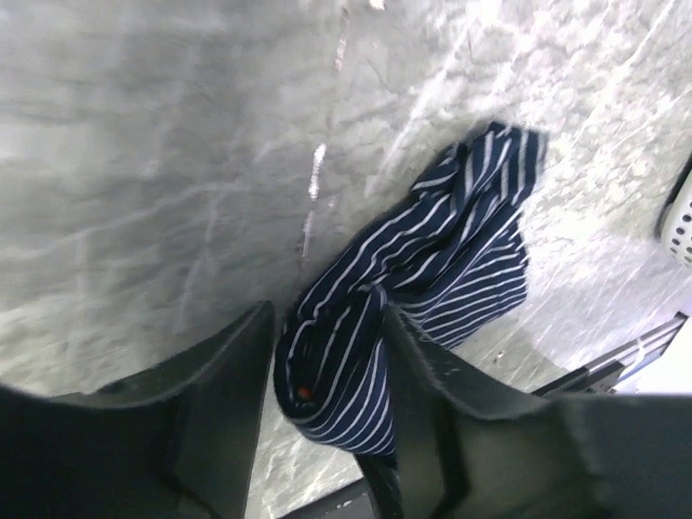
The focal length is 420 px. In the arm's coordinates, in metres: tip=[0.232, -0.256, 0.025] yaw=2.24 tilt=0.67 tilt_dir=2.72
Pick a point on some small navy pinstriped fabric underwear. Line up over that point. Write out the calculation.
Small navy pinstriped fabric underwear: pixel (443, 258)
Going straight down, the gripper lands at: (314, 299)
Offset right in the picture ≈ 0.052 m
Offset up in the picture ≈ 0.005 m
Picture right, in the arm's axes = (cos(yaw), sin(yaw)) = (cos(2.24), sin(2.24)) = (-0.620, 0.784)
Picture up, in the arm's axes = (-sin(yaw), cos(yaw)) = (-0.784, -0.620)
Move = offset right · picture right + offset up · picture up = 0.052 · (-0.620, 0.784) + 0.005 · (-0.784, -0.620) = (-0.036, 0.038) m
Target = tip + move = (0.232, -0.256) + (-0.036, 0.038) = (0.196, -0.218) m
Length of the move = √((-0.036)² + 0.038²) = 0.052 m
Lined up to begin with (within 0.02 m)? 0.052 ≥ 0.02, so no
